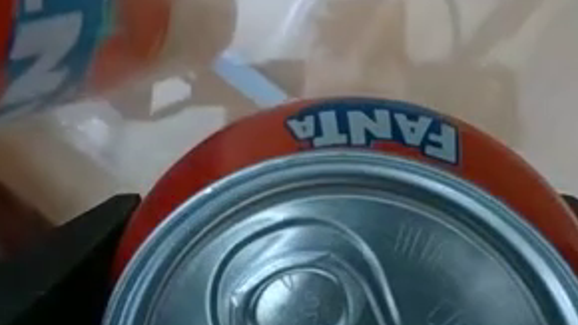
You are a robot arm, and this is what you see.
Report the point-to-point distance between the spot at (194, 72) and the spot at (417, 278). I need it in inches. Around 6.9 inches.
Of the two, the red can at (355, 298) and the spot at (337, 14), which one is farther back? The spot at (337, 14).
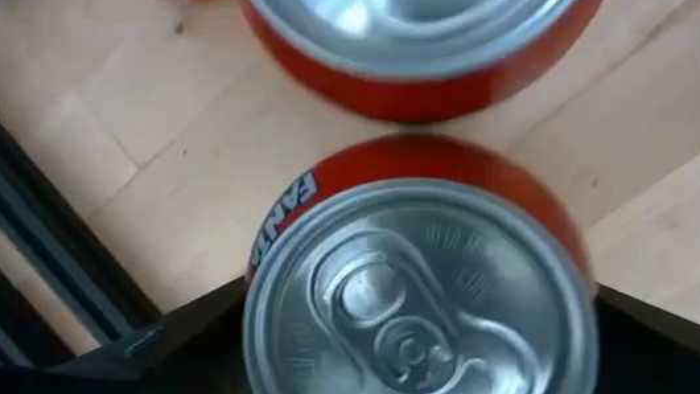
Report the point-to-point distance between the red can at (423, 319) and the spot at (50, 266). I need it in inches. Around 7.6 inches.
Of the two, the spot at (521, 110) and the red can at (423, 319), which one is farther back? The spot at (521, 110).
